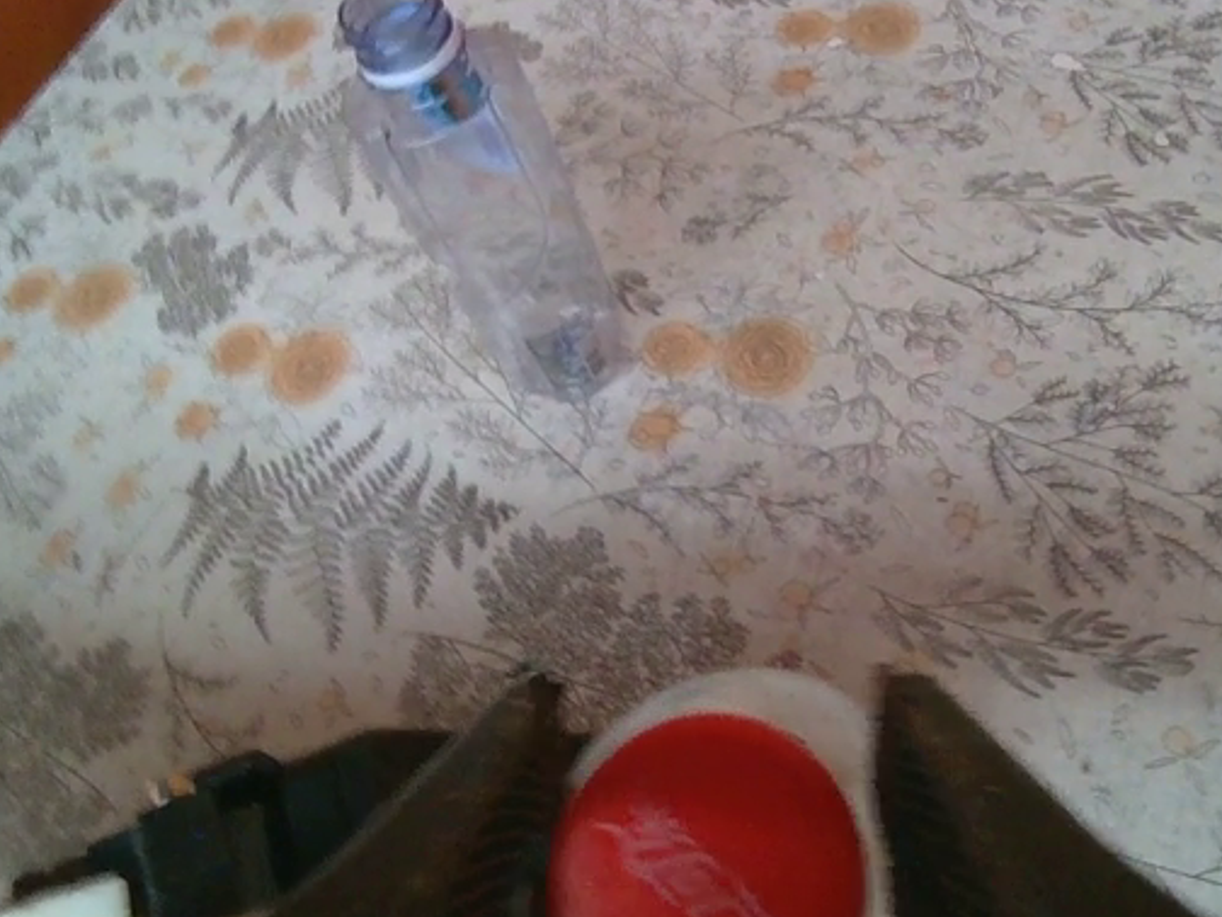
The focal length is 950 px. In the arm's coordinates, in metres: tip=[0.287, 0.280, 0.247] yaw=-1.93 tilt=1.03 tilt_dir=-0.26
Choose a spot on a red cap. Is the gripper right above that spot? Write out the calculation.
Red cap: at (709, 850)
Spot straight below the gripper: (724, 725)
Offset right in the image: about 0.000 m
Offset up in the image: about -0.013 m
Image right, in the arm's axes = (cos(yaw), sin(yaw)) = (cos(-1.93), sin(-1.93)) = (-0.352, -0.936)
Image up, in the arm's axes = (-sin(yaw), cos(yaw)) = (0.936, -0.352)
Move = offset right * image right + offset up * image up = 0.000 * (-0.352, -0.936) + (-0.013) * (0.936, -0.352) = (-0.012, 0.005) m
Target = tip + move = (0.287, 0.280) + (-0.012, 0.005) = (0.275, 0.285) m
Length of the move = sqrt((-0.012)^2 + 0.005^2) = 0.013 m
Lined up (within 0.02 m)? 0.013 < 0.02, so yes
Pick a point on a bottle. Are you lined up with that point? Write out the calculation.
Bottle: at (449, 127)
Spot straight below the gripper: (724, 725)
Offset right in the image: about -0.093 m
Offset up in the image: about 0.198 m
Image right, in the arm's axes = (cos(yaw), sin(yaw)) = (cos(-1.93), sin(-1.93)) = (-0.352, -0.936)
Image up, in the arm's axes = (-sin(yaw), cos(yaw)) = (0.936, -0.352)
Move = offset right * image right + offset up * image up = -0.093 * (-0.352, -0.936) + 0.198 * (0.936, -0.352) = (0.218, 0.017) m
Target = tip + move = (0.287, 0.280) + (0.218, 0.017) = (0.505, 0.297) m
Length of the move = sqrt(0.218^2 + 0.017^2) = 0.219 m
Lined up (within 0.02 m)? 0.219 >= 0.02, so no
